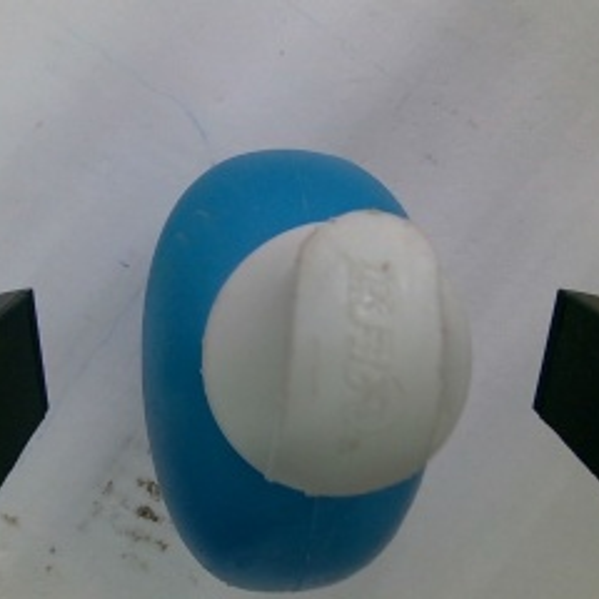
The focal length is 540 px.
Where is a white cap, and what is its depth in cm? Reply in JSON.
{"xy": [335, 345], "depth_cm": 5.5}
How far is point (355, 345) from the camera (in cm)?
5.5
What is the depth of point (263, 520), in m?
0.08
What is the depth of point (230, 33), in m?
0.26
